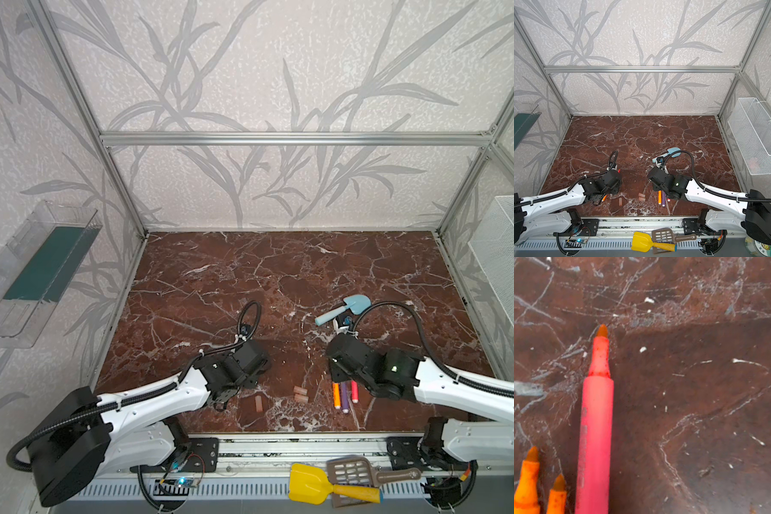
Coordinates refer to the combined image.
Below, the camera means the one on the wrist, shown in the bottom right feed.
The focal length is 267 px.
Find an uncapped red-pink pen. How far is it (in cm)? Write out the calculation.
Pixel: (592, 486)
Edges: (578, 465), (610, 466)
Size in pixels = √((610 − 578)² + (466 − 465)²) = 32 px
Actual size ≈ 1.5 cm
Depth = focal length × actual size / size in pixels = 267 × 1.5 / 32 = 12.5 cm
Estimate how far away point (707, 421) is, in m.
0.14
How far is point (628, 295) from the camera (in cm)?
14.5
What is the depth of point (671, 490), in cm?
13.3
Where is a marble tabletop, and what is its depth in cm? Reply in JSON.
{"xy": [762, 419], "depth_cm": 13.6}
